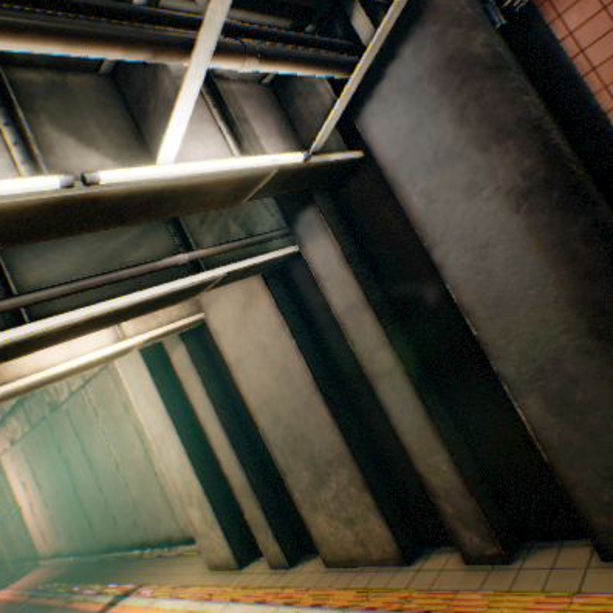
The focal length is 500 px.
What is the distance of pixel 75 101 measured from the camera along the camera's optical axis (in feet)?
11.8

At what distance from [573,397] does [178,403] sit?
717 cm

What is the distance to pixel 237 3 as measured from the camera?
4.18 meters

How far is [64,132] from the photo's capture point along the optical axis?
3445mm

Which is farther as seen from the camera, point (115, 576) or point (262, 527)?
point (115, 576)

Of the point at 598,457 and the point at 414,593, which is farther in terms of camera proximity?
the point at 414,593

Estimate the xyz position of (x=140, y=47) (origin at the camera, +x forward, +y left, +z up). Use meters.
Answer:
(2.98, 1.04, 1.64)

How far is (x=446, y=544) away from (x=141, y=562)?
32.2 feet

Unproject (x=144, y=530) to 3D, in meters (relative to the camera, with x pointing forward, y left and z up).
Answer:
(13.94, 4.39, -5.99)

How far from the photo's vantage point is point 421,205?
16.1ft

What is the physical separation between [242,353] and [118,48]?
17.0 ft

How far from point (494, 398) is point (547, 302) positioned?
145 centimetres

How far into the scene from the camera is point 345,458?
6711 mm

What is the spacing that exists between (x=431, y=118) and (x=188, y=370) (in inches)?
234

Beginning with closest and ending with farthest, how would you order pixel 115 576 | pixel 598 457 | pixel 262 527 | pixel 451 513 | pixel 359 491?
pixel 598 457, pixel 451 513, pixel 359 491, pixel 262 527, pixel 115 576

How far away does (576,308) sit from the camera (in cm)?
427

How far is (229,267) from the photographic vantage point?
18.3ft

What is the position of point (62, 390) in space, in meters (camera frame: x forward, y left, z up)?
(15.13, 7.34, -2.48)

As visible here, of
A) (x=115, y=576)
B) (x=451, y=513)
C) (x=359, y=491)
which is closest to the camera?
(x=451, y=513)

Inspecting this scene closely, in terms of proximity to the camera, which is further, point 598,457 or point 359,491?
point 359,491

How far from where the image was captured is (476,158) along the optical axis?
442cm

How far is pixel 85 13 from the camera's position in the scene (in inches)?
113

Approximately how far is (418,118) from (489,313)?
200 cm
